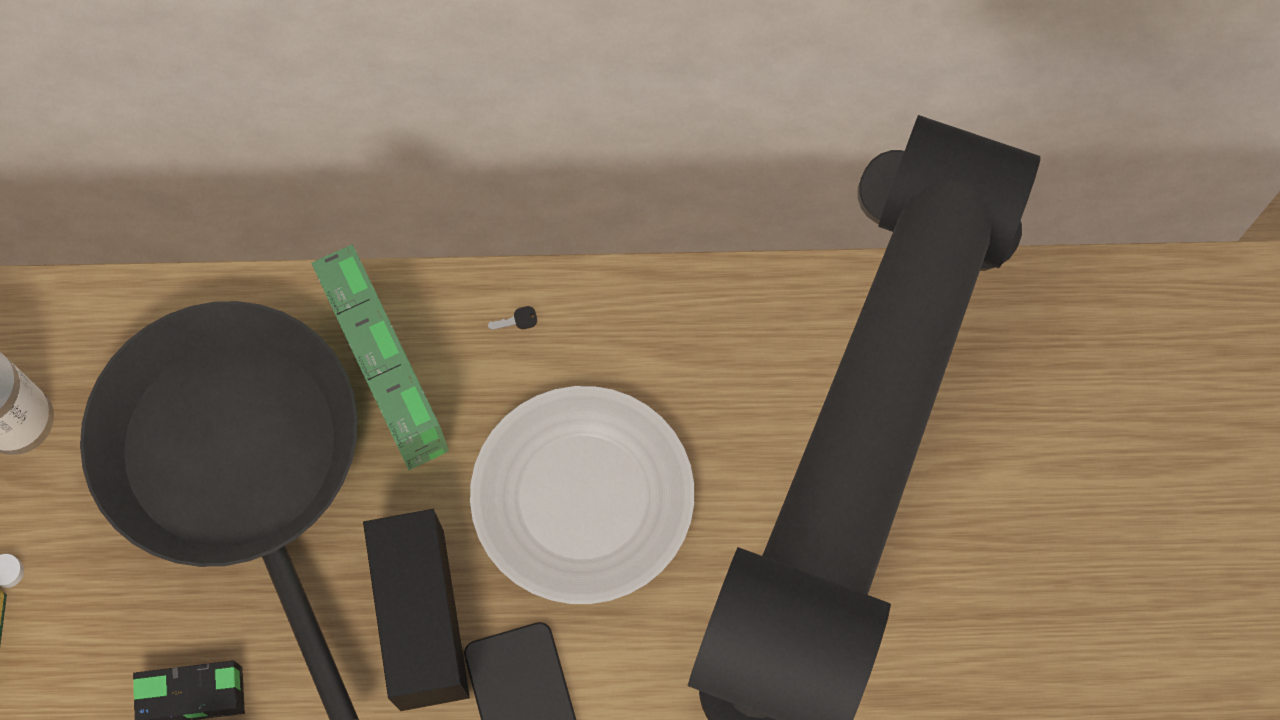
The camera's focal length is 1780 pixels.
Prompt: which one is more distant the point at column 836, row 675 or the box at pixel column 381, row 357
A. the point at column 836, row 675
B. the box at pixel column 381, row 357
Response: B

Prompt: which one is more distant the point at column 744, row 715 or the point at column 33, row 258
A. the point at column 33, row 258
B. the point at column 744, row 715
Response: A

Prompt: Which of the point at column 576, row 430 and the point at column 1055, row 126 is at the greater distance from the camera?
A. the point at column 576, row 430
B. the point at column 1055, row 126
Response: B

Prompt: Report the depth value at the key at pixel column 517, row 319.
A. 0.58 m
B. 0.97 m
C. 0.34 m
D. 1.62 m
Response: D

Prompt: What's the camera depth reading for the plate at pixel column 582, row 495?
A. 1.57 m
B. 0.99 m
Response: A

